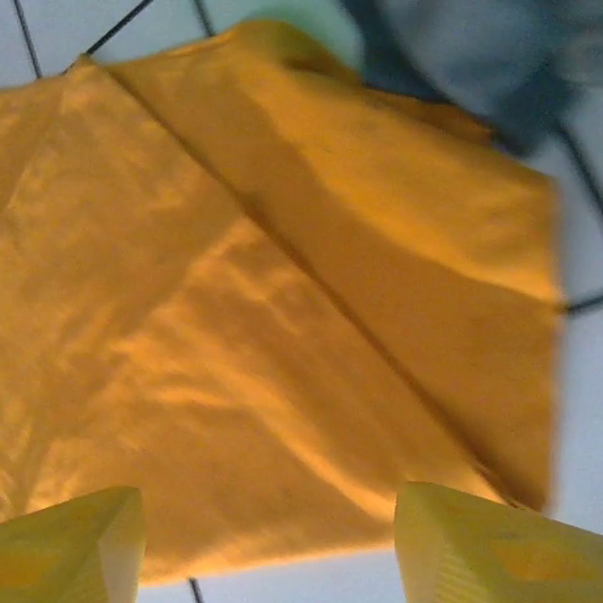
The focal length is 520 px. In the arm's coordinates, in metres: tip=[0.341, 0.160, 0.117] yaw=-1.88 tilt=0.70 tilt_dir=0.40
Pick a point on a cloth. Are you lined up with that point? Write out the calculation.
Cloth: at (222, 278)
Going straight down, the gripper lands at: (408, 426)
Gap right in the image ≈ -0.072 m
Gap up in the image ≈ 0.058 m
Image right, in the arm's axes = (cos(yaw), sin(yaw)) = (cos(-1.88), sin(-1.88)) = (-0.304, -0.953)
Image up, in the arm's axes = (-sin(yaw), cos(yaw)) = (0.953, -0.304)
Move = gap right · image right + gap up · image up = -0.072 · (-0.304, -0.953) + 0.058 · (0.953, -0.304) = (0.077, 0.051) m
New position = tip + move = (0.341, 0.160) + (0.077, 0.051) = (0.418, 0.211) m
Distance to move = √(0.077² + 0.051²) = 0.092 m
Lined up (within 0.02 m)? 0.092 ≥ 0.02, so no
